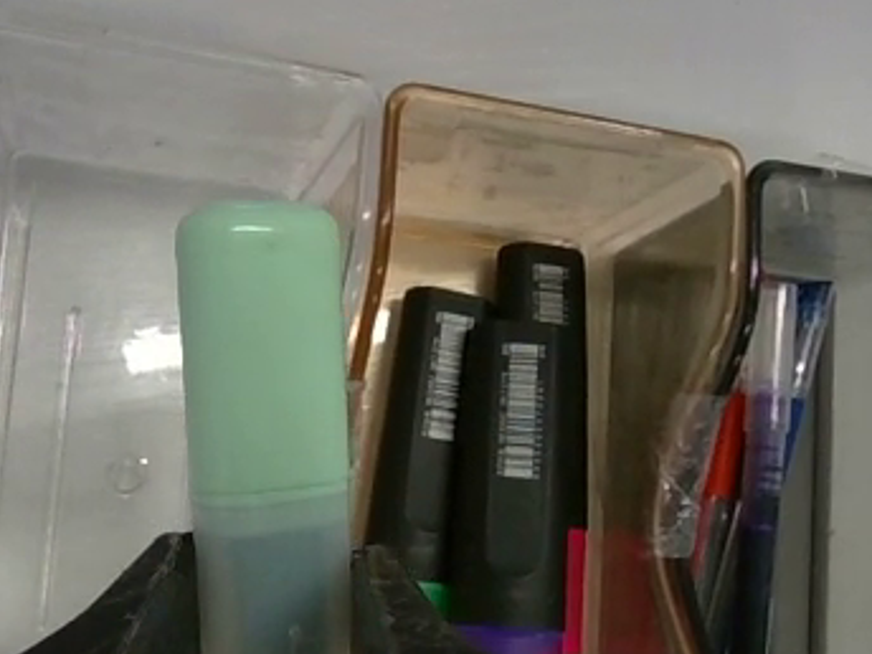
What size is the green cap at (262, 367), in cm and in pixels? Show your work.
True span ≈ 3.8 cm
Edges: (256, 205), (268, 498)
Span in the image = sqrt((268 - 256)^2 + (498 - 205)^2) = 293 px
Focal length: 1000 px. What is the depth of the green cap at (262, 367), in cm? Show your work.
Depth = focal length * true span / span in the image = 1000 * 3.8 / 293 = 13.0 cm
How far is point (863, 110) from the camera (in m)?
0.29
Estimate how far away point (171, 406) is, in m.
0.24
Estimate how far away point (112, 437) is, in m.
0.24
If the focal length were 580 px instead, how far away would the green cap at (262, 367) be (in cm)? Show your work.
Depth = focal length * true span / span in the image = 580 * 3.8 / 293 = 7.5 cm
